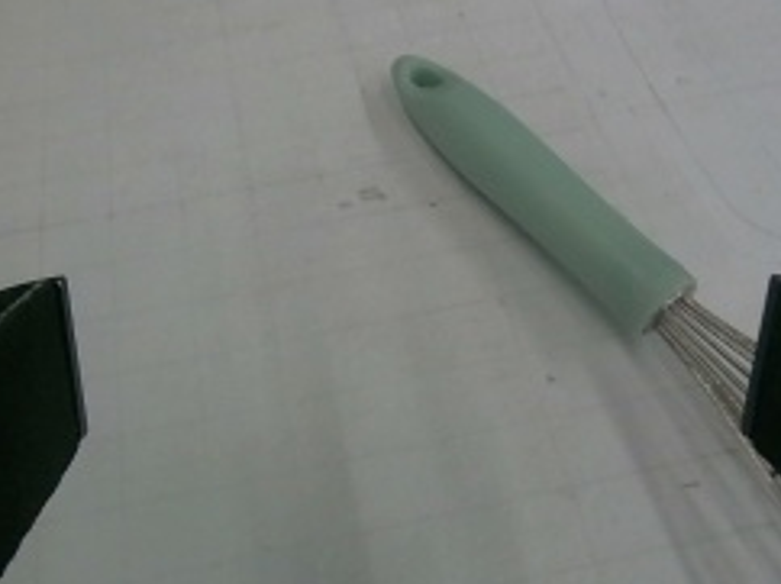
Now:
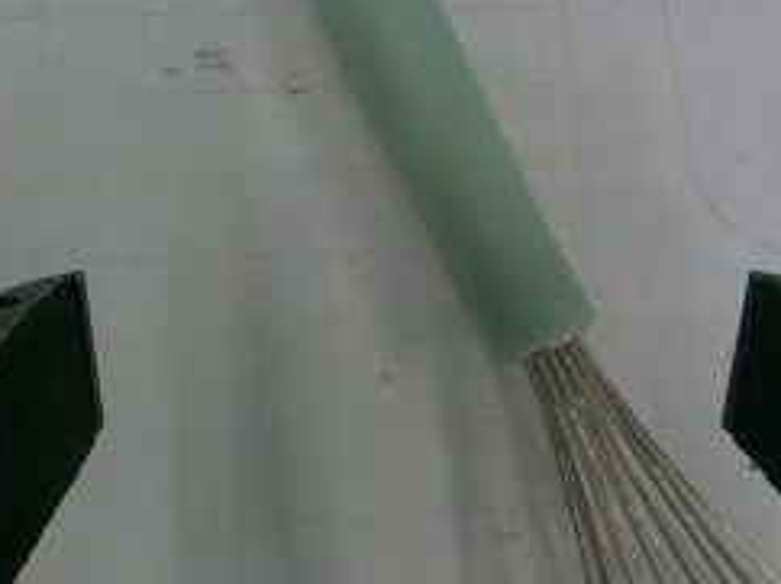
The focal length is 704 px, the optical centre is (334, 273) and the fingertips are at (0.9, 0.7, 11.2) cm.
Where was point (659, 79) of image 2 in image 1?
[680, 154]
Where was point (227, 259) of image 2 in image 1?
[412, 315]
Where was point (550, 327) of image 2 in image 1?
[664, 288]
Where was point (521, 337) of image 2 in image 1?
[644, 303]
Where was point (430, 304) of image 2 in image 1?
[569, 321]
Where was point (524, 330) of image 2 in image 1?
[645, 297]
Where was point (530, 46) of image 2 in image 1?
[584, 150]
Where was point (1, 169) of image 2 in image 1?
[238, 284]
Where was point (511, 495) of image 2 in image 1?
[680, 451]
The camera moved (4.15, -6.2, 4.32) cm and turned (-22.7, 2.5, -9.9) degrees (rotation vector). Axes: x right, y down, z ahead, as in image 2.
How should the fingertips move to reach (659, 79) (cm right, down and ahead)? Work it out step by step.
Same point in image 1: (680, 154)
Lens distortion: small
Corrected for the turn = (680, 154) rotated by (22.7, -2.5, 9.9) degrees = (731, -91)
Disparity in y = -91 - 79 = -170 px
Pixels from centre = -91 - 273 = -364 px
Depth = (focal length × move down - pixels from centre × move ahead) / disparity = (704 × (-6.2) - (-364) × 4.32) / (-170) = (-4364.8 - (-1572.48)) / (-170) = -2792.32 / (-170) = 16.4 cm
Right of the camera = (x - centre x) × depth / focal length = (659 - 334) × 16.4 / 704 = 7.6 cm
Down from the camera = (y - centre y) × depth / focal length = (79 - 273) × 16.4 / 704 = -4.5 cm
Offset = (right, down, depth) - fingertips = (7.6, -4.5, 16.4) - (0.9, 0.7, 11.2) = (6.7, -5.2, 5.2) cm
Between the fingers? no
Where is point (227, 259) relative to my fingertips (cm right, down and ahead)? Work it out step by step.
Same point in image 1: (412, 315)
Lens distortion: small
Corrected for the turn = (412, 315) rotated by (22.7, -2.5, 9.9) degrees = (400, 40)
Disparity in y = 40 - 259 = -219 px
Pixels from centre = 40 - 273 = -233 px
Depth = (focal length × move down - pixels from centre × move ahead) / disparity = (704 × (-6.2) - (-233) × 4.32) / (-219) = (-4364.8 - (-1006.56)) / (-219) = -3358.24 / (-219) = 15.3 cm
Right of the camera = (x - centre x) × depth / focal length = (227 - 334) × 15.3 / 704 = -2.3 cm
Down from the camera = (y - centre y) × depth / focal length = (259 - 273) × 15.3 / 704 = -0.3 cm
Offset = (right, down, depth) - fingertips = (-2.3, -0.3, 15.3) - (0.9, 0.7, 11.2) = (-3.2, -1.0, 4.1) cm
Between the fingers? no
